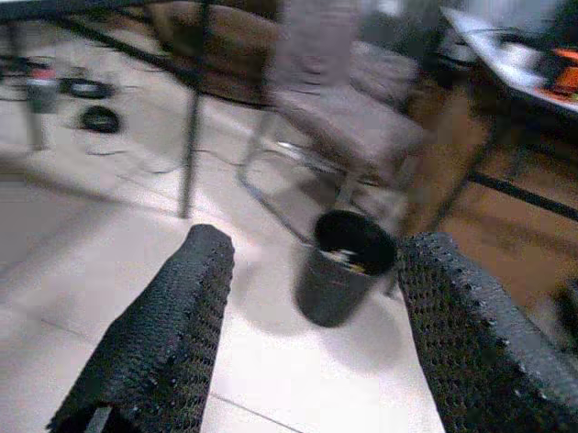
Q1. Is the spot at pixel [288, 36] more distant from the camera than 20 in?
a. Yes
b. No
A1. a

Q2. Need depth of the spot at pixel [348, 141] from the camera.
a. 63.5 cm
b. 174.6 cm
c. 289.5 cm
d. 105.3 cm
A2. d

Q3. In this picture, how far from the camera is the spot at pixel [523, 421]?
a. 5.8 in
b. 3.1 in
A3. b

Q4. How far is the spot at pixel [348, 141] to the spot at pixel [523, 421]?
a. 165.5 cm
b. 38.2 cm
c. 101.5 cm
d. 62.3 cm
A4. c

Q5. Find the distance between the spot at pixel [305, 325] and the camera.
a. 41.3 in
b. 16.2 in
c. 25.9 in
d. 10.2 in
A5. a

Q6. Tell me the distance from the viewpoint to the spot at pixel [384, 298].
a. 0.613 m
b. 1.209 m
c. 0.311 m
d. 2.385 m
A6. b

